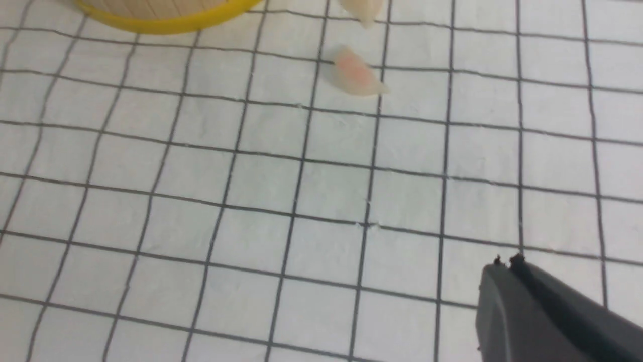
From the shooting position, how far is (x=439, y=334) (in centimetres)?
26.3

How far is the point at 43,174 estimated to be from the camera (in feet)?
1.044

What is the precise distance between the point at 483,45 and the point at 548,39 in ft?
0.154

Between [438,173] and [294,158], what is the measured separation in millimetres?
96

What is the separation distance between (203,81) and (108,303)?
16.6 centimetres

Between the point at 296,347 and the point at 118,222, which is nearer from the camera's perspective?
the point at 296,347

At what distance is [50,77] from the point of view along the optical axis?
345 millimetres

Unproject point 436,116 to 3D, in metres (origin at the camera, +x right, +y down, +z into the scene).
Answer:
(0.072, -0.050, 0.314)

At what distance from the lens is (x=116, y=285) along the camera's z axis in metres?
0.288

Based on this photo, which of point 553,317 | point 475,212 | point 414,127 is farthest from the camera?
point 414,127

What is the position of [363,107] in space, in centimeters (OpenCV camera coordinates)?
(2.3, -5.7, 32.0)

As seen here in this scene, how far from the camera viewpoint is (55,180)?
0.316 metres

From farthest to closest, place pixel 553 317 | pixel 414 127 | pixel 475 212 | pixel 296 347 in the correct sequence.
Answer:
pixel 414 127 > pixel 475 212 > pixel 296 347 > pixel 553 317

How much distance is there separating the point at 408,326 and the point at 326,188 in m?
0.100

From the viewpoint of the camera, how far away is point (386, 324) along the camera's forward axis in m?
0.268

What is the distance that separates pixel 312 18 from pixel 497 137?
164mm

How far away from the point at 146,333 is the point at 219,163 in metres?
0.116

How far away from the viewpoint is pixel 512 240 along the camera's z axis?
28.0 cm

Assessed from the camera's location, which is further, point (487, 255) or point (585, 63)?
point (585, 63)

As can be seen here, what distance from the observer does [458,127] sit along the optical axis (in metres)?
0.310

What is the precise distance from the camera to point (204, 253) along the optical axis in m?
0.291

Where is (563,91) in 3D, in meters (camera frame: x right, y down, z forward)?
(0.160, -0.067, 0.314)
